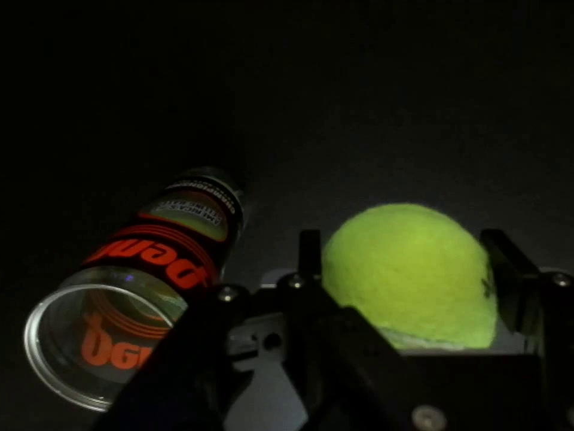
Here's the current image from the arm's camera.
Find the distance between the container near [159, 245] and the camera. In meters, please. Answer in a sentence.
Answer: From the viewpoint of this photo, the container near [159, 245] is 0.260 meters away.
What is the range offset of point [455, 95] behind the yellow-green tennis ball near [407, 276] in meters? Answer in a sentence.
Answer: Subtracting the depth of the yellow-green tennis ball near [407, 276] from that of point [455, 95] gives 0.226 meters.
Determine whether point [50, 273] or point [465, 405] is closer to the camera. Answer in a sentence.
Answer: Looking at point [50, 273] and point [465, 405], what sits nearer the lens is point [465, 405].
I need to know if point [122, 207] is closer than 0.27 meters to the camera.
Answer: No
